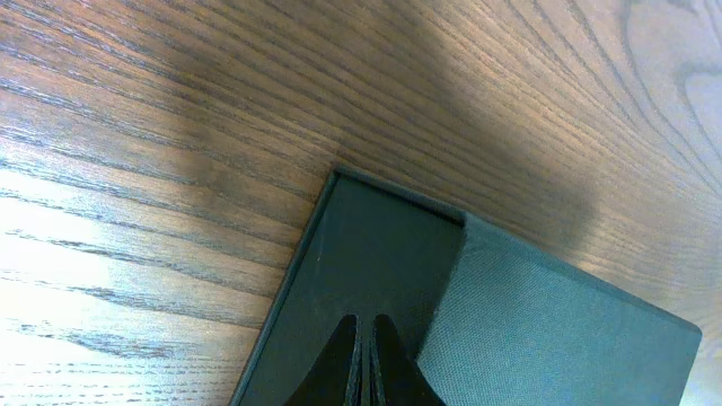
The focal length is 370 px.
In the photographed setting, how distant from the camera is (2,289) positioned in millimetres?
113

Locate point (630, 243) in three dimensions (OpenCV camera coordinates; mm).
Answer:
(230, 34, 314)

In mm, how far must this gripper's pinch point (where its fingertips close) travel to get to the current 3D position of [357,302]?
27

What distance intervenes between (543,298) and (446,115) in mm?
97

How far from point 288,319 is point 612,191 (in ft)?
0.853

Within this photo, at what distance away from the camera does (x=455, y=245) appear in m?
0.102

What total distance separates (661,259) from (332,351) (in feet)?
1.351

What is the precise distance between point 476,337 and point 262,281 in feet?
0.295

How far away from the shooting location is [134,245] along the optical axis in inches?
5.04

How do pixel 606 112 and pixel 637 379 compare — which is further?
pixel 606 112

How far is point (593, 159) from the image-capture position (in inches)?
10.01

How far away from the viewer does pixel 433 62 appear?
0.555 feet

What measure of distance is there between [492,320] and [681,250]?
1.286 feet

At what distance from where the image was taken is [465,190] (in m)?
0.200

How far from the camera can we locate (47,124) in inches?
4.27

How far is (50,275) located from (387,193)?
0.115 meters

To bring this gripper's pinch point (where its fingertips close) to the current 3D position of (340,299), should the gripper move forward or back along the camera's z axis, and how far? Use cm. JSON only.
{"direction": "forward", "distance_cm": 3.5}

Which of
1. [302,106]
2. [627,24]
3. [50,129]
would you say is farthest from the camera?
[627,24]

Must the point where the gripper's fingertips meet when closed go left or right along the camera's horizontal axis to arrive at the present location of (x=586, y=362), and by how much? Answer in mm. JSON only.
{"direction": "right", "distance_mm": 86}

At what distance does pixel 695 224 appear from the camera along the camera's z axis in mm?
376

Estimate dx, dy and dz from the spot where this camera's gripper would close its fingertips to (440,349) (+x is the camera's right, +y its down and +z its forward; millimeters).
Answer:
(22, 7, 6)

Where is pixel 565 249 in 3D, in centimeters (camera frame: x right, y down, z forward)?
(14.7, 3.4, 26.5)

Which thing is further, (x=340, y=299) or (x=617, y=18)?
(x=617, y=18)

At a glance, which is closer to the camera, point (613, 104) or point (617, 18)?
point (617, 18)

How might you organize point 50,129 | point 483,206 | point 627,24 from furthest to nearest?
point 627,24
point 483,206
point 50,129

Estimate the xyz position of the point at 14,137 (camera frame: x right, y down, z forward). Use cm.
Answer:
(-10.2, -1.9, 10.6)

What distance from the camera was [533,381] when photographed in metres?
0.124
